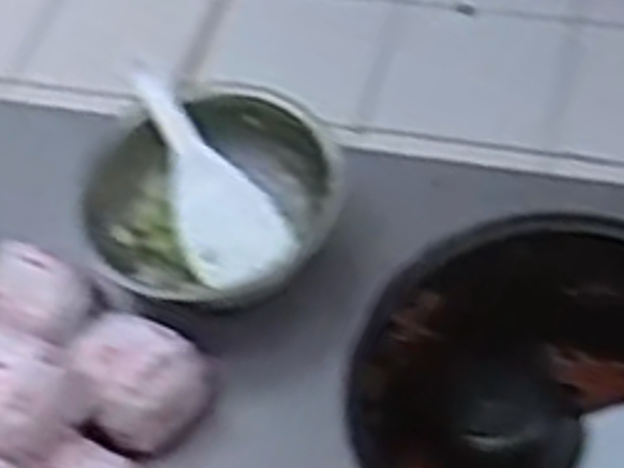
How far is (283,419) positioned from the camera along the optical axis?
0.880 metres

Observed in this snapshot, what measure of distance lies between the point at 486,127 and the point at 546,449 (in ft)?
5.099

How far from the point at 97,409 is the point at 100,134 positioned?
25.9cm

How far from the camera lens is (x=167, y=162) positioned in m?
0.959

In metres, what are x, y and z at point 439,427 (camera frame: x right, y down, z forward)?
(0.075, 0.114, 0.812)

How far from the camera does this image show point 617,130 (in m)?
1.981

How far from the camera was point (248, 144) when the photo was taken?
95.9 centimetres

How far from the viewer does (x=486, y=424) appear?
2.611 feet

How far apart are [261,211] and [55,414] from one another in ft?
0.667

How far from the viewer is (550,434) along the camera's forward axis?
0.804 metres

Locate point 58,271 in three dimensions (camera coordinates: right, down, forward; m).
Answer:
(-0.163, 0.024, 0.901)

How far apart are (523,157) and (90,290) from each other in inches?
45.51

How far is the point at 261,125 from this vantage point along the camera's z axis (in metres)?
0.969

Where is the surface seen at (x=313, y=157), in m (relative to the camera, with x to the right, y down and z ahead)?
(0.001, -0.053, 0.961)

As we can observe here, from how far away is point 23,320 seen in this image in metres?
0.893

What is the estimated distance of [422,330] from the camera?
80.7cm
